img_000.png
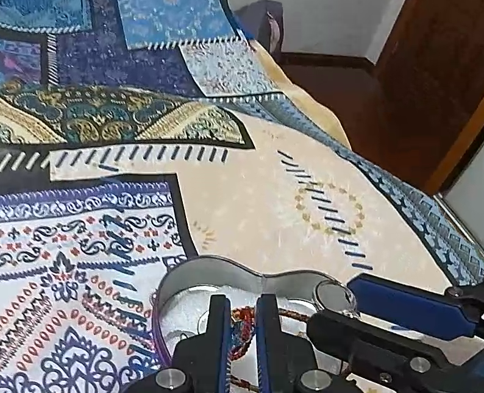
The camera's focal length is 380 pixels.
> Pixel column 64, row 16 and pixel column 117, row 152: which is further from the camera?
Pixel column 64, row 16.
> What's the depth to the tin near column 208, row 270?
0.186m.
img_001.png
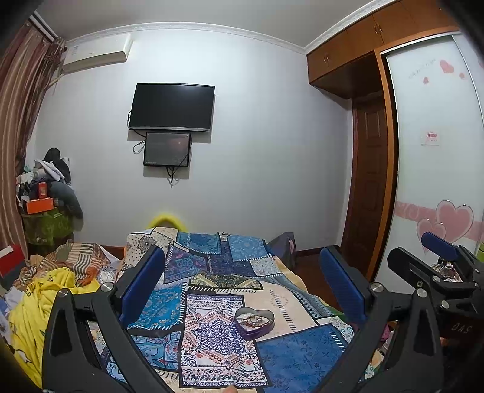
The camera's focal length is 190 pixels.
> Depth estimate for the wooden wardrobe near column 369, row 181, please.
1.735m.
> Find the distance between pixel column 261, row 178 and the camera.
1.767m.
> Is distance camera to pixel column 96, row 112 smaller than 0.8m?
No.
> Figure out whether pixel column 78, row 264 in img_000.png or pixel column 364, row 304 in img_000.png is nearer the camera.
Pixel column 364, row 304 in img_000.png.
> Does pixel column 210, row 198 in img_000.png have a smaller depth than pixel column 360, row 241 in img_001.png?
Yes.
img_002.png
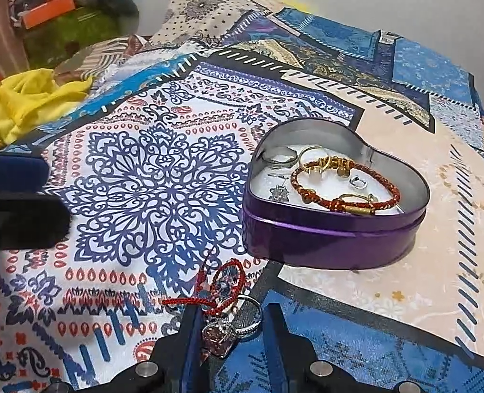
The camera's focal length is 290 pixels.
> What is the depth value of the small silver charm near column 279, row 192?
0.138m.
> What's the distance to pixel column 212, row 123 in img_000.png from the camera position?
0.305m.
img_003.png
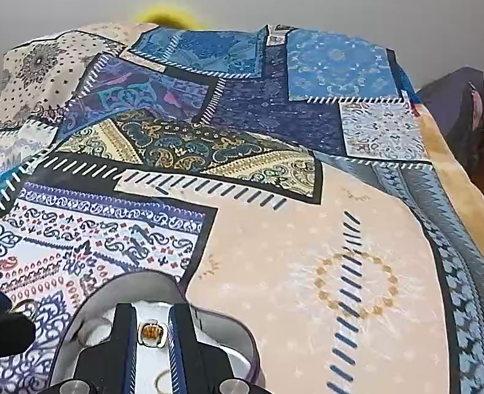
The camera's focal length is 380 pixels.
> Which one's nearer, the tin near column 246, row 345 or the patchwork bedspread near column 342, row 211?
The tin.
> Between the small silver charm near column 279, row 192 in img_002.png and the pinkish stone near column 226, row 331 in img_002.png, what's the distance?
0.068m.
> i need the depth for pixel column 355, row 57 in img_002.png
0.593m.
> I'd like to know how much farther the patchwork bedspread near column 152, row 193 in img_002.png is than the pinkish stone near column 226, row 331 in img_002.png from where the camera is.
0.057m.
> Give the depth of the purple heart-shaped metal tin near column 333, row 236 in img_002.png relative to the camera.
0.122m.
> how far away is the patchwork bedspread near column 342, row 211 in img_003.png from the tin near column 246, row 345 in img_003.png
0.152m.
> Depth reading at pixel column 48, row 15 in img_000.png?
0.533m.
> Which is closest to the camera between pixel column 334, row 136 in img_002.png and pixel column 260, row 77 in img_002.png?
Pixel column 334, row 136 in img_002.png.
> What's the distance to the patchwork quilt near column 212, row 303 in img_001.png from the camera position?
0.468m.
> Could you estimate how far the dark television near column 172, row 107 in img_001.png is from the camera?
1.370m.
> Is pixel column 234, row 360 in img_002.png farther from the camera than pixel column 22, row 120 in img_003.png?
No.
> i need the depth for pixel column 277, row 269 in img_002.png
0.137m.
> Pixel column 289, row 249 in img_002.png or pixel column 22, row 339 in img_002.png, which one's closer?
Pixel column 22, row 339 in img_002.png.
